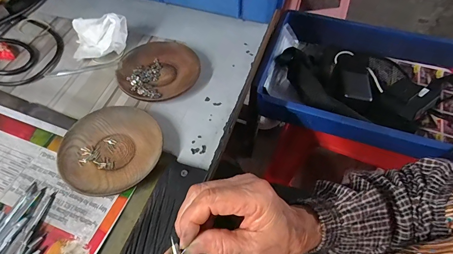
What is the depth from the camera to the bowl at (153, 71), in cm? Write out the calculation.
Opposite edges: (115, 71), (200, 71)
Physical size across the line of sight ~ 12.4 cm
Size in the image = 200 - 115 = 85 px
Focal length ~ 280 px
Distance from the camera = focal length * physical size / size in the image = 280 * 12.4 / 85 = 40.8 cm
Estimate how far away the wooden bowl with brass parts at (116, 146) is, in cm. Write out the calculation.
Opposite edges: (57, 151), (162, 151)
Physical size across the line of sight ~ 12.4 cm
Size in the image = 162 - 57 = 105 px
Distance from the camera = focal length * physical size / size in the image = 280 * 12.4 / 105 = 33.1 cm
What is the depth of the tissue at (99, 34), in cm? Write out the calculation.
Opposite edges: (72, 26), (127, 26)
Physical size across the line of sight ~ 8.4 cm
Size in the image = 127 - 72 = 55 px
Distance from the camera = focal length * physical size / size in the image = 280 * 8.4 / 55 = 42.8 cm
